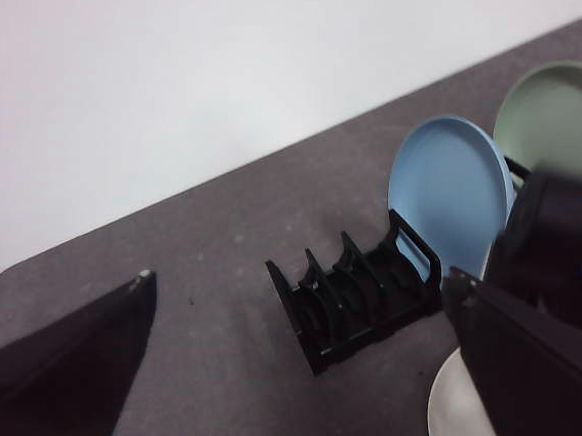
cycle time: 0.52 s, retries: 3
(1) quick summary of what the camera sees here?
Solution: A black slotted rack sits on a dark greyish surface with a few pastel plates or dishes at the right, dark gripper parts at the edges and a white area at the top.
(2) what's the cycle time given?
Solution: 0.52 s
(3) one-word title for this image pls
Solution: Dishes
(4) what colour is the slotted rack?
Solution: black
(5) In the end effector's frame, what is the left/right and up/down move toward the rack at (350, 298)? A rough figure will do. Reply in plain English.
Solution: Slide 2 in right and 10 in down.
